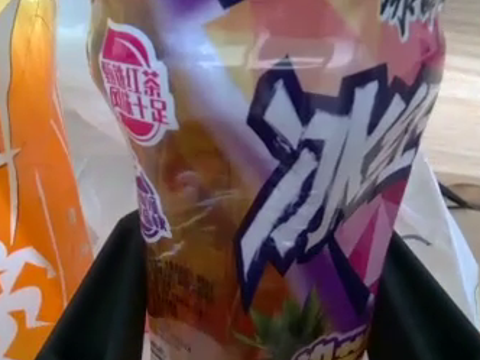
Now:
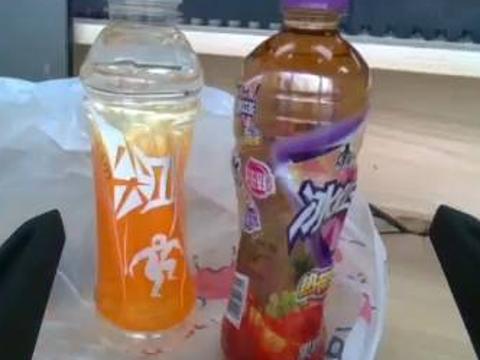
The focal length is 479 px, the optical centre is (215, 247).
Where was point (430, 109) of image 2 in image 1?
out of view
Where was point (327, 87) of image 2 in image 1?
out of view
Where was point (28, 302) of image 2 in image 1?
on the gripper
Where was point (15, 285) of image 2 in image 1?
on the gripper
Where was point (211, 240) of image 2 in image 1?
hidden
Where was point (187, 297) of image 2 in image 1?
hidden
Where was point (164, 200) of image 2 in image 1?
out of view
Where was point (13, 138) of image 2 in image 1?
out of view
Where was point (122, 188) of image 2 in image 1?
out of view
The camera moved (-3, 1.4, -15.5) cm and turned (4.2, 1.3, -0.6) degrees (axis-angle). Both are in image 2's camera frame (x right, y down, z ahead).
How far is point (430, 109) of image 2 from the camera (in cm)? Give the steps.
In image 1: out of view, so can't triangulate
Depth by eye ~ 48.3 cm
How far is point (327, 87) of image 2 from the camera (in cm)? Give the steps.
In image 1: out of view, so can't triangulate
Depth by eye ~ 20.6 cm
